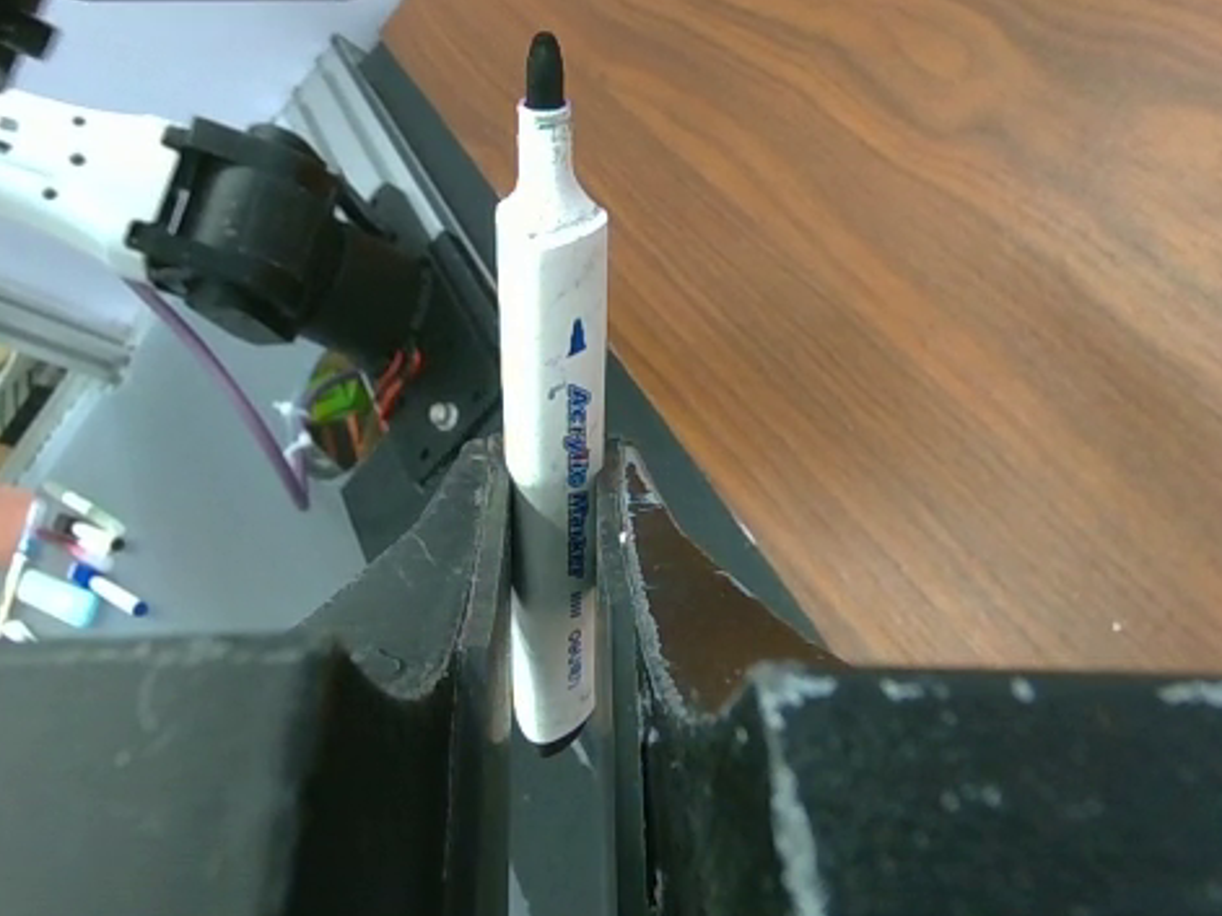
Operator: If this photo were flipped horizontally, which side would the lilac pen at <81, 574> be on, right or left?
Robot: right
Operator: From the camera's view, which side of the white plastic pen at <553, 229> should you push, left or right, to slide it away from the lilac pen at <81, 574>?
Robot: left
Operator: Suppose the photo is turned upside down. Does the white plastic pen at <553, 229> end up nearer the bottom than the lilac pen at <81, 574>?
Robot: yes
